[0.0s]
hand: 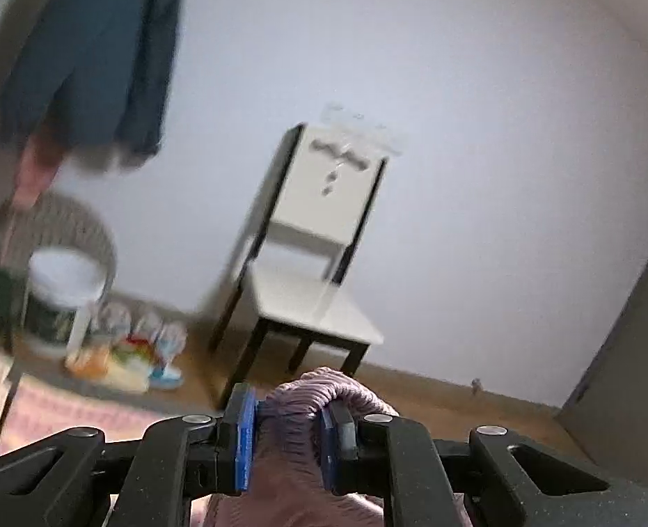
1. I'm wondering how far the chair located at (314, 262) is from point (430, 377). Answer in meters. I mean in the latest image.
0.86 meters.
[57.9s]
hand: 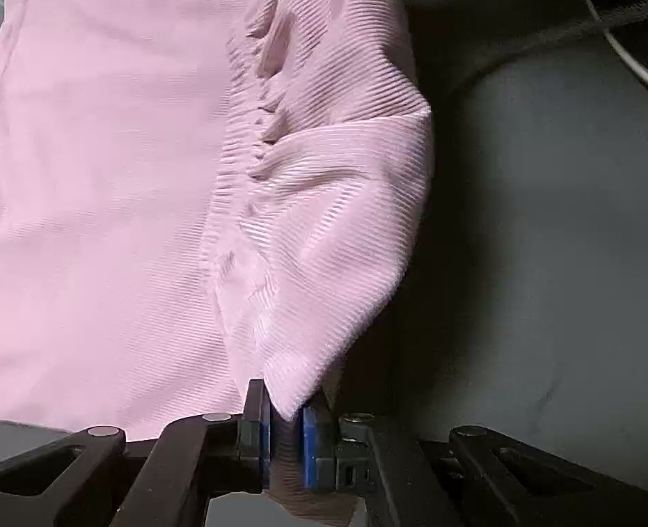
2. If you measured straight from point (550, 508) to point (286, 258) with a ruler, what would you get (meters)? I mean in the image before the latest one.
1.90 meters.
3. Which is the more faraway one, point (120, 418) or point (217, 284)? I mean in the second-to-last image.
Point (217, 284).
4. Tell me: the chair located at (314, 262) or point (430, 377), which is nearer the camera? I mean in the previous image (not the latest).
The chair located at (314, 262).
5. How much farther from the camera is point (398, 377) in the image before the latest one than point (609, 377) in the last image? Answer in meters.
2.09 meters.
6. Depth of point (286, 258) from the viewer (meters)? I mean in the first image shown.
1.96 meters.
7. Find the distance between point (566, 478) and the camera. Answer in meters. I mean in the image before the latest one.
0.08 meters.
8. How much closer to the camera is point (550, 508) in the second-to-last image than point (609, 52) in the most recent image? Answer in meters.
0.18 meters.
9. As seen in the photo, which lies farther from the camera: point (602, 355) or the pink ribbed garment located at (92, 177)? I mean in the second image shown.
The pink ribbed garment located at (92, 177).
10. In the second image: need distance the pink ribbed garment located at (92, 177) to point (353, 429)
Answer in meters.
0.24 meters.
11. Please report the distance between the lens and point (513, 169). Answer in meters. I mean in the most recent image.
0.25 meters.
